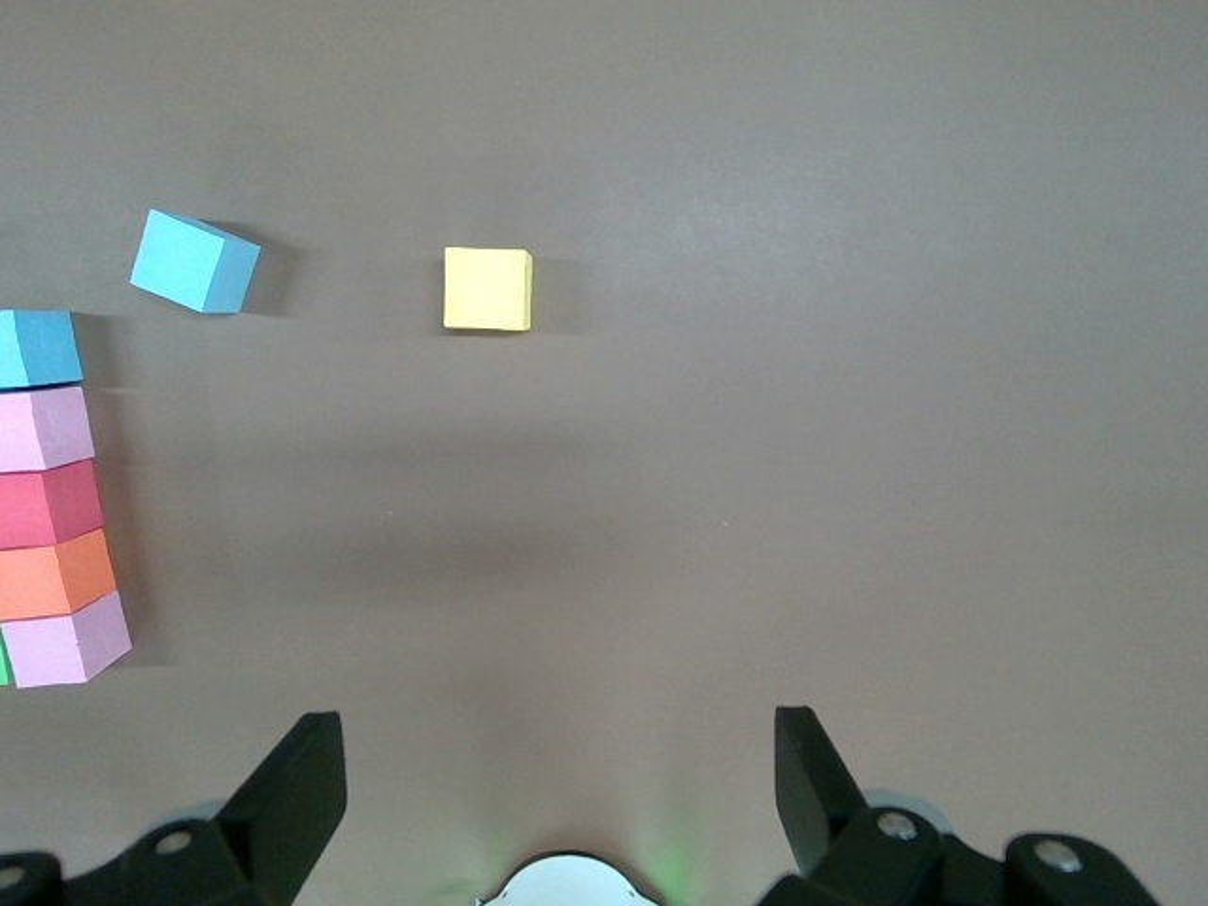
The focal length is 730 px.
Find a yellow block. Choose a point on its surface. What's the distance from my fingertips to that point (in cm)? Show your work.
Where the fingertips would meet: at (560, 722), depth ≈ 16.4 cm
Yellow block: at (487, 282), depth ≈ 55.6 cm
Forward = object depth − fingertip depth = 55.6 − 16.4 = 39.2 cm
Right of the fingertips ≈ -8.1 cm
Down from the fingertips ≈ -19.2 cm
Total distance = √(forward² + right² + down²) = √(39.2² + (-8.1)² + (-19.2)²) = 44.4 cm
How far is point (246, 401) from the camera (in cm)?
63.3
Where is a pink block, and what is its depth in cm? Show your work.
Pixel: (51, 650)
Edge pixels: (61, 618), (78, 682)
Apparent size = √((78 − 61)² + (682 − 618)²) = 66 px
Real size ≈ 5.8 cm
Distance = focal length × real size / apparent size = 730 × 5.8 / 66 = 64.2 cm
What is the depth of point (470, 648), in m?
0.677
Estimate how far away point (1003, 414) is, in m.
0.635
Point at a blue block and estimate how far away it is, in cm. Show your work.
Pixel: (191, 263)
Edge pixels: (180, 303), (207, 224)
Apparent size = √((207 − 180)² + (303 − 224)²) = 83 px
Real size ≈ 6.4 cm
Distance = focal length × real size / apparent size = 730 × 6.4 / 83 = 56.3 cm
